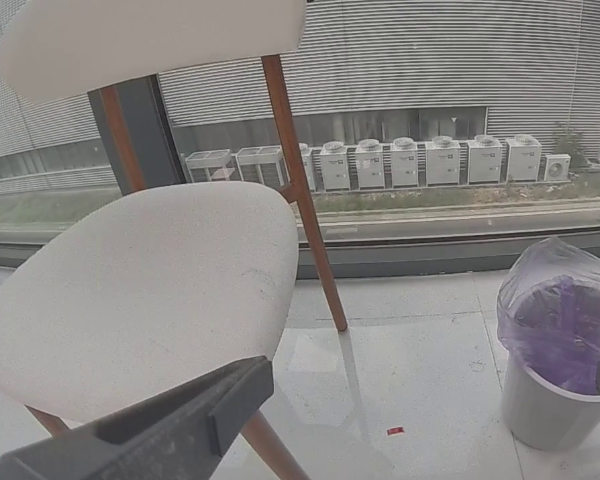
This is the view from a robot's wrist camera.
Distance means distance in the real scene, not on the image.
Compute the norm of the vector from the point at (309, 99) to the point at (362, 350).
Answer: 54.6 cm
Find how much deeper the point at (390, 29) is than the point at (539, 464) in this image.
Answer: 16.7 cm
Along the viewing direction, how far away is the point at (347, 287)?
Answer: 89.3 cm
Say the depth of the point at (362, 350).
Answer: 73.0 cm
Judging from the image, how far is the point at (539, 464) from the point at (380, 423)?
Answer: 28.3 cm
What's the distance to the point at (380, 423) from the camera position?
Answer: 59.3 cm
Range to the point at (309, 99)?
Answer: 72.9 cm
